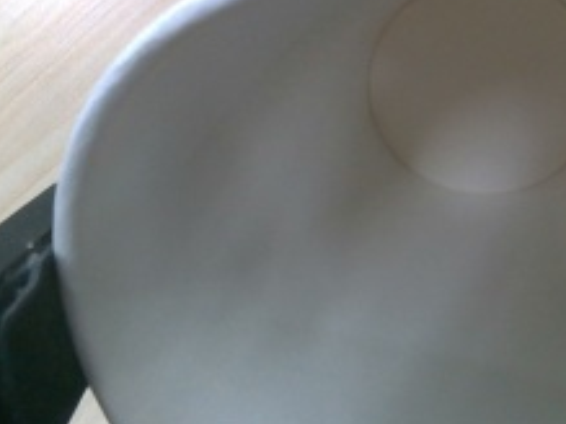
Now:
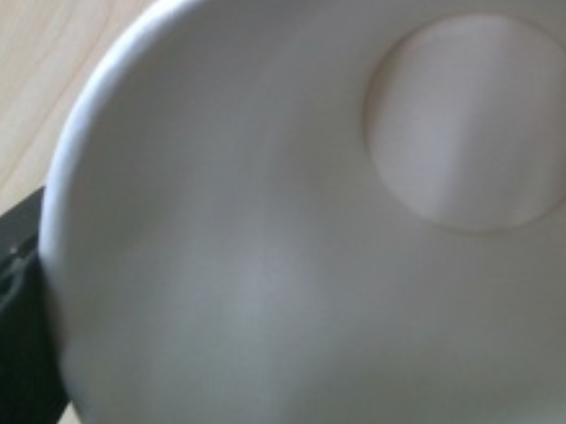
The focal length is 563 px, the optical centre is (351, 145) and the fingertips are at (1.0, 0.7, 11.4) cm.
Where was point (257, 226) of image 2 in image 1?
[266, 209]
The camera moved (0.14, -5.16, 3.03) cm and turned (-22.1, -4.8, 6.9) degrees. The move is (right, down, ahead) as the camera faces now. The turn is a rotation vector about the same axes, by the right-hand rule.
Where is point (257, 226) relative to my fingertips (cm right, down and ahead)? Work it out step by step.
Match in image 1: (266, 209)
Lens distortion: small
Corrected for the turn = (266, 209) rotated by (22.1, 4.8, -6.9) degrees = (308, -4)
Disparity in y = -4 - 226 = -230 px
Pixels from centre = -4 - 145 = -149 px
Depth = (focal length * move down - pixels from centre * move ahead) / disparity = (563 * (-5.16) - (-149) * 3.03) / (-230) = (-2905.08 - (-451.47)) / (-230) = -2453.61 / (-230) = 10.7 cm
Right of the camera = (x - centre x) * depth / focal length = (257 - 351) * 10.7 / 563 = -1.8 cm
Down from the camera = (y - centre y) * depth / focal length = (226 - 145) * 10.7 / 563 = 1.5 cm
From the fingertips = (right, down, depth) - fingertips = (-1.8, 1.5, 10.7) - (1.0, 0.7, 11.4) = (-2.8, 0.8, -0.7) cm
Between the fingers? maybe
